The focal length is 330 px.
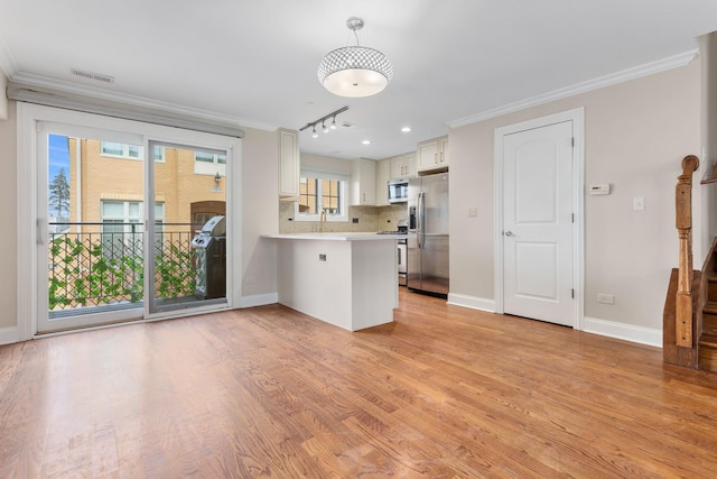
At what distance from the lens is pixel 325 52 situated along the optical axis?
2676mm

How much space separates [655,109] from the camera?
9.46 ft

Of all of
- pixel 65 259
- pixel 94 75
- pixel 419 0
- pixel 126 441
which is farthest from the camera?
pixel 65 259

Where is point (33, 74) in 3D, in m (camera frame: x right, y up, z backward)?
(-2.95, 1.49, -3.02)

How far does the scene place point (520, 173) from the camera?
377 centimetres

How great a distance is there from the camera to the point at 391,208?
6883mm

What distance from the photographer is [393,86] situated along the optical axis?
3344 mm

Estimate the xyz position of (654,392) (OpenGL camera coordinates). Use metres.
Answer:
(1.81, -0.93, -2.04)

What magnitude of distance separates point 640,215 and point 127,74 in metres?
4.79

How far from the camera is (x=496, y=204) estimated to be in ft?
13.1

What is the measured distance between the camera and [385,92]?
3.47 metres

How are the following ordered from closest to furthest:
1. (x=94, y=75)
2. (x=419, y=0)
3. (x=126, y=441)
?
(x=126, y=441) → (x=419, y=0) → (x=94, y=75)

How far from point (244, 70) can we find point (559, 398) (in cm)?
345

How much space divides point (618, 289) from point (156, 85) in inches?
190

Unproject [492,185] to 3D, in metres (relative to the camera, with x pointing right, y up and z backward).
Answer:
(1.62, 0.65, -4.04)

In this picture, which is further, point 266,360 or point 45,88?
point 45,88

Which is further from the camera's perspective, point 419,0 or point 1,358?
point 1,358

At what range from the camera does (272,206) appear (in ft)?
15.3

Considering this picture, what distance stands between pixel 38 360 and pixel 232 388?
68.6 inches

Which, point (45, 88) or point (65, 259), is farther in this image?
point (65, 259)

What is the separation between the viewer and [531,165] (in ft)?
12.1

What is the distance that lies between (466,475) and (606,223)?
285 centimetres

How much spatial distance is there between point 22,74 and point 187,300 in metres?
2.69
